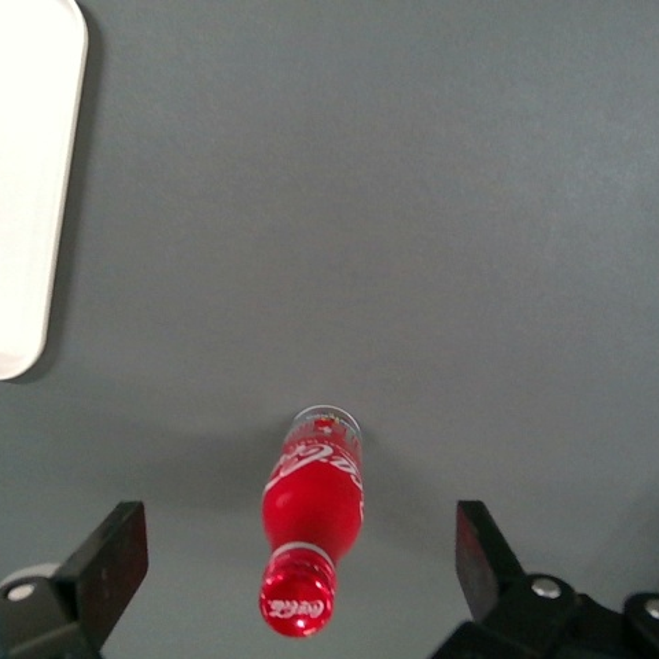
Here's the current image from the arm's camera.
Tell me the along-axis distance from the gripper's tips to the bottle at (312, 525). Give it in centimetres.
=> 7.2 centimetres
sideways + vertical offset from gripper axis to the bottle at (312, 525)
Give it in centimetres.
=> Right 0.2 centimetres, then down 4.2 centimetres
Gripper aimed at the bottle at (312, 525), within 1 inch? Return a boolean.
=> False
